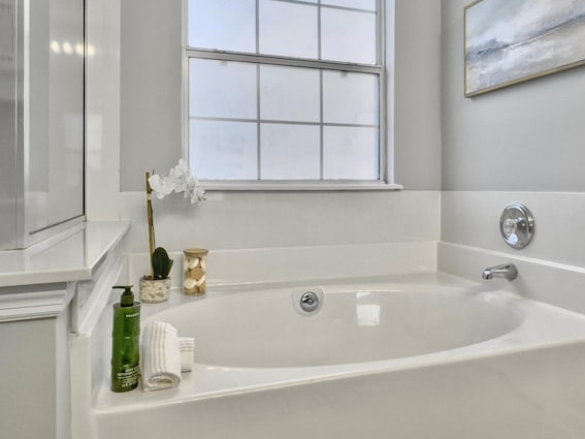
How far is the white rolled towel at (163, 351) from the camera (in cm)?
100.7
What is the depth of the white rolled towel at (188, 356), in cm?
111.5
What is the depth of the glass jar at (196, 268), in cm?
187.2
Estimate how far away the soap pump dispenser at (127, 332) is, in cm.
101.9
